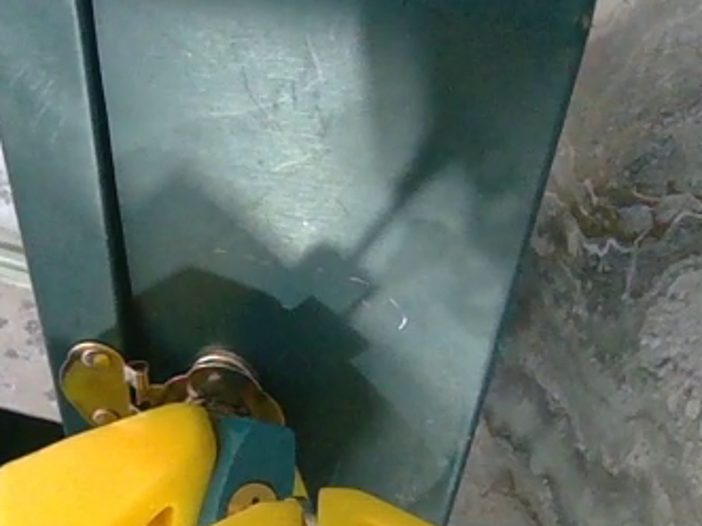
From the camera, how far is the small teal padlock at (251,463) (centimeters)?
Around 11.8 centimeters.
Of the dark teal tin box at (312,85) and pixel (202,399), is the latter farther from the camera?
Yep.
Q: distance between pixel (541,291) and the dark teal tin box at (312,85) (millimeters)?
Around 151 millimeters.
